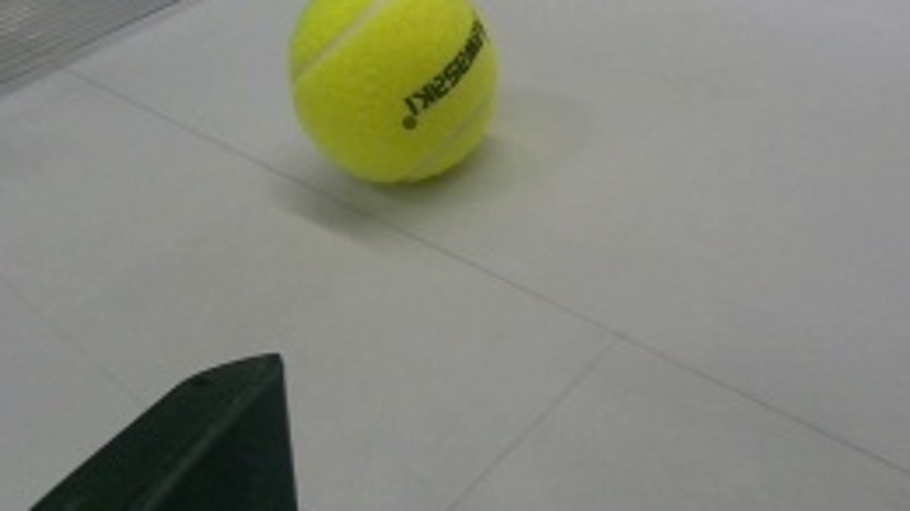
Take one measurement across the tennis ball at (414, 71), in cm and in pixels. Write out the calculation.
True size ≈ 6.1 cm
Edges: (292, 71), (495, 71)
Size in pixels = 495 − 292 = 203 px
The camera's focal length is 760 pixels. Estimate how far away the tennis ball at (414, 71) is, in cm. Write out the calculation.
Depth = focal length × true size / size in pixels = 760 × 6.1 / 203 = 22.8 cm
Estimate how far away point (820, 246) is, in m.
0.219
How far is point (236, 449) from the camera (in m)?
0.079
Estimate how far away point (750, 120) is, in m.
0.267
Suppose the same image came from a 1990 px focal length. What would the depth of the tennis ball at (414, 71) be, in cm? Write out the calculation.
Depth = focal length × true size / size in pixels = 1990 × 6.1 / 203 = 59.8 cm
